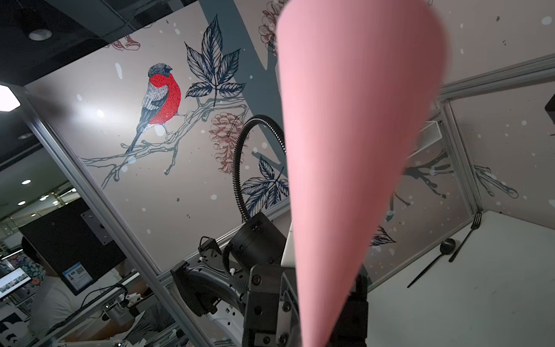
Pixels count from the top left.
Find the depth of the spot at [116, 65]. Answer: 721 mm
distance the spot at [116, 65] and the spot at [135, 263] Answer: 494 mm
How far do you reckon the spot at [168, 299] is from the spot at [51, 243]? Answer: 355 mm
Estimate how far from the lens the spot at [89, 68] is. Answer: 711 mm
